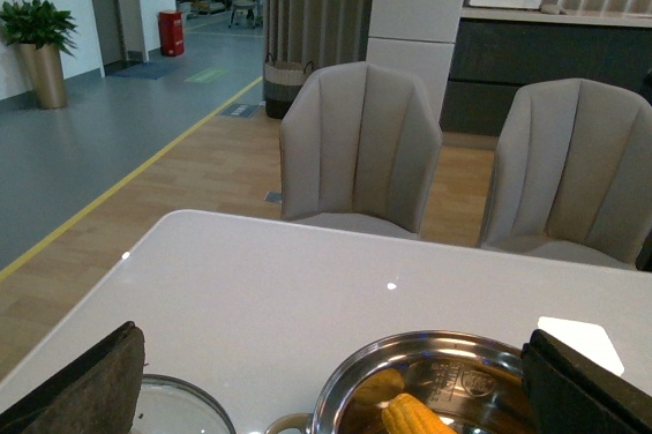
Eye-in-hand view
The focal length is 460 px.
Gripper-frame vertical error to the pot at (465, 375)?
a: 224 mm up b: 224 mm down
b
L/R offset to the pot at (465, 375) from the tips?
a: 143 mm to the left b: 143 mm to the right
b
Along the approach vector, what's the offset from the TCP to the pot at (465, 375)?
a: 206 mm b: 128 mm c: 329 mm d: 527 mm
a
